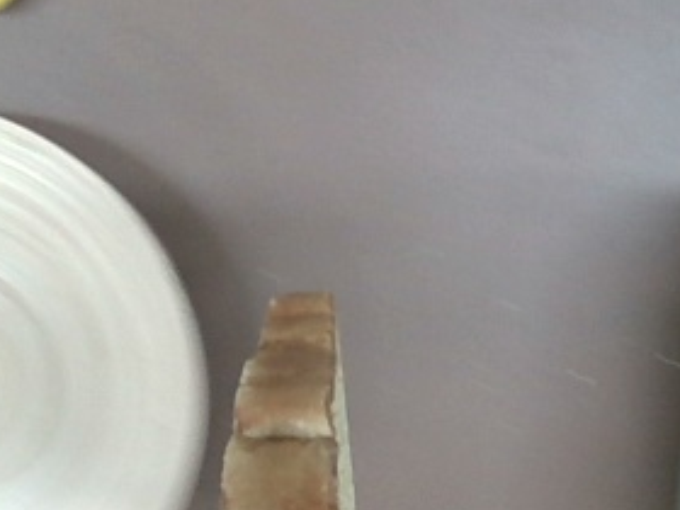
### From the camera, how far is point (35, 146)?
491 millimeters.

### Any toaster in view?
No.

